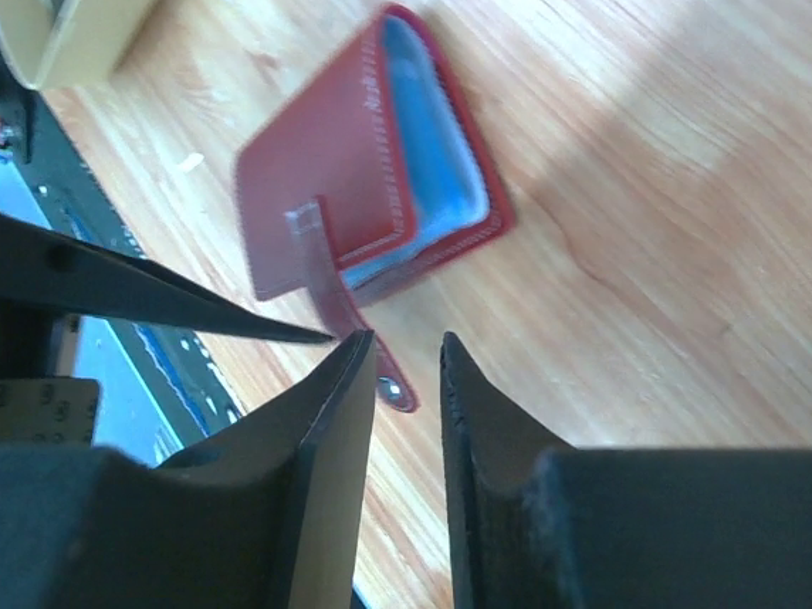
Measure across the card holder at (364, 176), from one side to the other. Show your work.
Physical size ~ 7.6 cm
Opposite edges: (296, 96), (421, 276)
Size in pixels = sqrt((421 - 296)**2 + (276 - 96)**2) = 219 px
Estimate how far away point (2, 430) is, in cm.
15.8
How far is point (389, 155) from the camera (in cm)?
17.3
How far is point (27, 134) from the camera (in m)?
0.501
